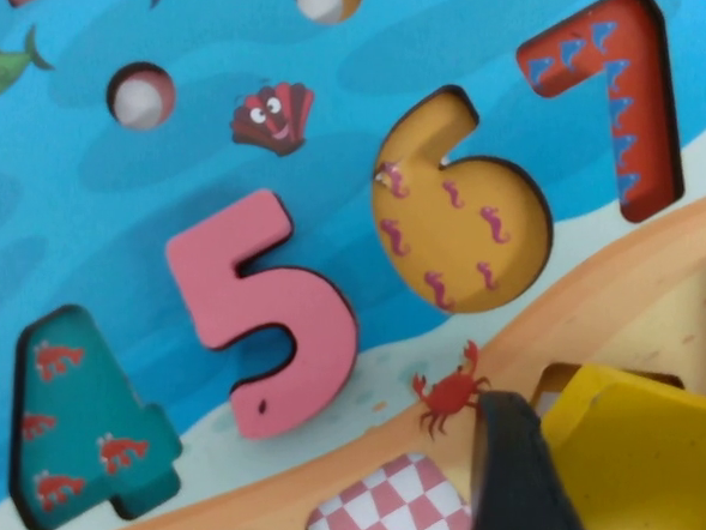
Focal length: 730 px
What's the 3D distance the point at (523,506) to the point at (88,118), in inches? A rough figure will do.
Roughly 4in.
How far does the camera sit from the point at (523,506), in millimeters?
Roughly 82mm.
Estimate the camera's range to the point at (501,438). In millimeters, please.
Roughly 99mm.
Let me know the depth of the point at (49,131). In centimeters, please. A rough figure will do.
Roughly 13cm.
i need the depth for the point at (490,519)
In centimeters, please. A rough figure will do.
Roughly 8cm.
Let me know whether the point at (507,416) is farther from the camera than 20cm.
No.
